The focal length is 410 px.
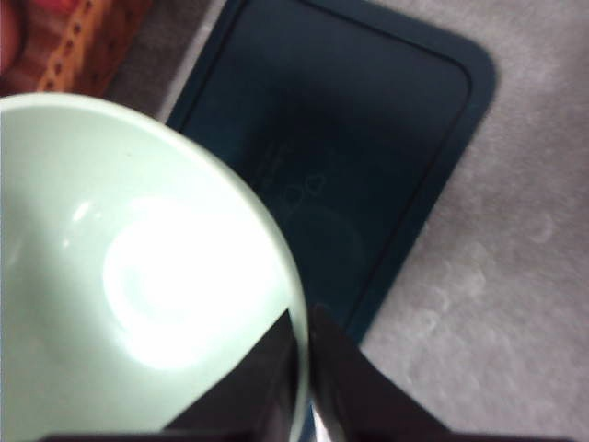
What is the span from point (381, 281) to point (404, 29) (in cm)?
13.3

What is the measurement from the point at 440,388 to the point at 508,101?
0.151 metres

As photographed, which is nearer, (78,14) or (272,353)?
(272,353)

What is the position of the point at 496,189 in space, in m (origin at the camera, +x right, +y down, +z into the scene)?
(0.099, -0.016, 0.214)

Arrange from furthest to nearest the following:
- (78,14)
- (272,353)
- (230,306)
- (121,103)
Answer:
1. (121,103)
2. (78,14)
3. (230,306)
4. (272,353)

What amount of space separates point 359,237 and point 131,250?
0.380 ft

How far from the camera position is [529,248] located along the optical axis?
20.9 cm

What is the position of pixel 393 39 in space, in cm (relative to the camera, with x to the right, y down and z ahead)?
(4.9, -9.8, 22.6)

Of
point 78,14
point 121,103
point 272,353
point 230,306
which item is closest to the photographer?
point 272,353

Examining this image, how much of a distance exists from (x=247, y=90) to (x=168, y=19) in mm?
73

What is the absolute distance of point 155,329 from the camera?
6.33 inches

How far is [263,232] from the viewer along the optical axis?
0.341ft

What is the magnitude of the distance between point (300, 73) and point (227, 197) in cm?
13.0

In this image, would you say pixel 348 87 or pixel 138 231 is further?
pixel 348 87

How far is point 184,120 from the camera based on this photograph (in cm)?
25.0

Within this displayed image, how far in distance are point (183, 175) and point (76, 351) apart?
0.082m

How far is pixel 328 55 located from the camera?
9.20 inches

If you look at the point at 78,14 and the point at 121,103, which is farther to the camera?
the point at 121,103

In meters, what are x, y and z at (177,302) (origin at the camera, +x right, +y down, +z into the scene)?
(-0.048, 0.031, 0.159)

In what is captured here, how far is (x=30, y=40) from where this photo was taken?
27.6cm

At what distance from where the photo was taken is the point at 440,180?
0.215 metres

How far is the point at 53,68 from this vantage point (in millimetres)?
205

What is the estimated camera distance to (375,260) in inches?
8.69
